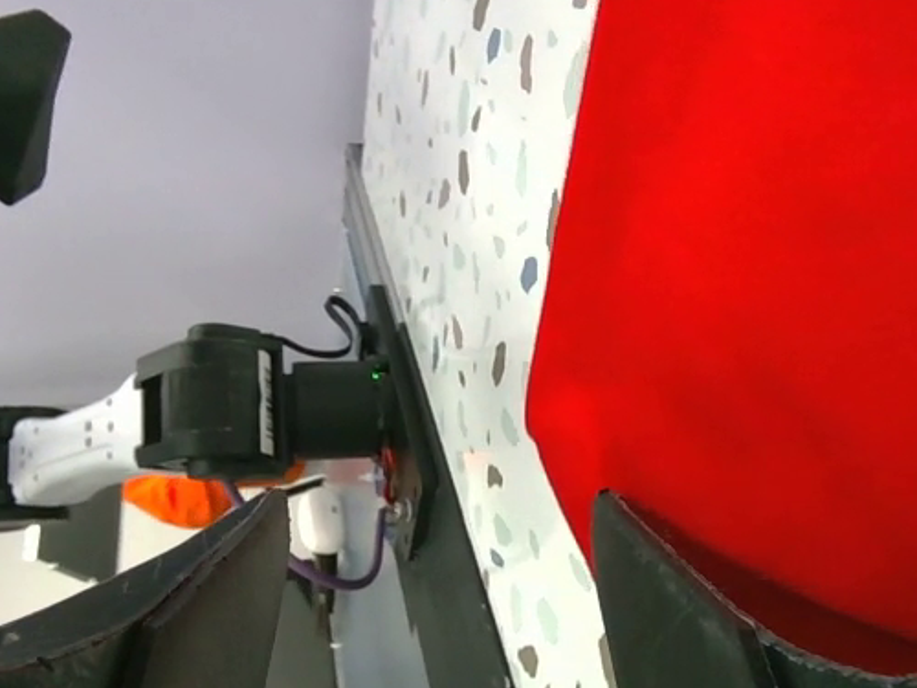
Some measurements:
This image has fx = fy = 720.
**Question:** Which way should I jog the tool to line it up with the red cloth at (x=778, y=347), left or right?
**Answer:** Going by the photo, right.

